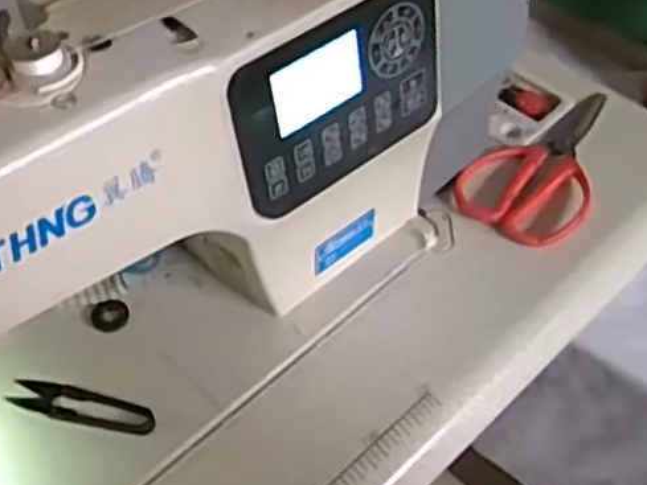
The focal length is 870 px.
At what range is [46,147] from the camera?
1.301ft

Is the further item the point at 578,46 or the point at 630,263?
the point at 578,46

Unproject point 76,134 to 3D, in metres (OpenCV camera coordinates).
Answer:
(-0.113, -0.049, 0.403)

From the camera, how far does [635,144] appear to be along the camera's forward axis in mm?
687

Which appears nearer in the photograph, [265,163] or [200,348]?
[265,163]

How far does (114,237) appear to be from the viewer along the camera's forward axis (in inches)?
17.29

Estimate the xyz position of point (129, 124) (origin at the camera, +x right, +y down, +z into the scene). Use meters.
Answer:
(-0.092, -0.056, 0.420)

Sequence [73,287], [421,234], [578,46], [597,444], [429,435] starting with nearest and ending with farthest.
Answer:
[73,287] → [429,435] → [421,234] → [597,444] → [578,46]

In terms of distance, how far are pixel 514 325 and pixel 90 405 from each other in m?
0.289

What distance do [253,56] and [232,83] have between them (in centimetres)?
1.8

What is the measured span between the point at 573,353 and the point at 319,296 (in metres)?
0.369

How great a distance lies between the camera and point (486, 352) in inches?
23.40

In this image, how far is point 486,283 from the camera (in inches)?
24.69

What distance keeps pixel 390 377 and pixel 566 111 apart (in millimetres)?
299

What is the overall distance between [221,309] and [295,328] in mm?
53

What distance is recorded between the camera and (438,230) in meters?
0.657

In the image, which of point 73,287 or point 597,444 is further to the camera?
point 597,444

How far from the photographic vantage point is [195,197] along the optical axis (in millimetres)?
464

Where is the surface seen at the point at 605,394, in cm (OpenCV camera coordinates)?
(29.0, 15.6, 87.8)

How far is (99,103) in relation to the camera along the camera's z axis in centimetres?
41.2

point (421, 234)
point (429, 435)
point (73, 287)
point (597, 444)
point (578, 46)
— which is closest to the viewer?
point (73, 287)

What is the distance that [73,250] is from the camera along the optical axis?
429mm

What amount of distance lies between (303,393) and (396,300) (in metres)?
0.101
